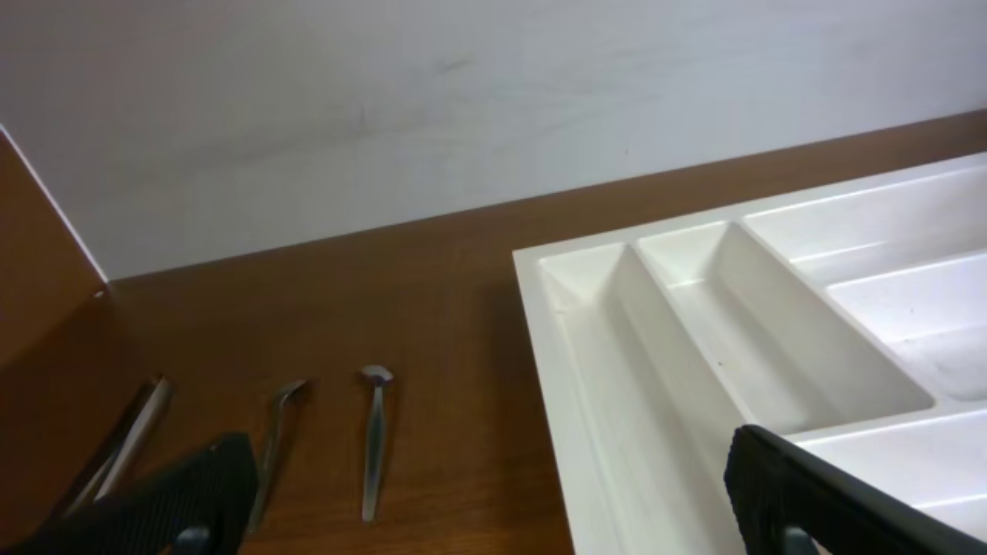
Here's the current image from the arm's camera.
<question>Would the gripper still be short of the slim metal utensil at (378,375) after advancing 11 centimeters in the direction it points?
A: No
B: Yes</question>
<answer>B: Yes</answer>
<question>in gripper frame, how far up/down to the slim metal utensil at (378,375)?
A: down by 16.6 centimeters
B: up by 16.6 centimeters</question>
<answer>A: down by 16.6 centimeters</answer>
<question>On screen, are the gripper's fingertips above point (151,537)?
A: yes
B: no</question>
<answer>A: yes</answer>
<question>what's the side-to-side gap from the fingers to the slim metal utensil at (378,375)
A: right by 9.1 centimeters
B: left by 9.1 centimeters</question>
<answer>B: left by 9.1 centimeters</answer>
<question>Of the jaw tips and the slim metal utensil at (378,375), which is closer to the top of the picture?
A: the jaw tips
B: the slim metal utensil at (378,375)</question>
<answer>B: the slim metal utensil at (378,375)</answer>
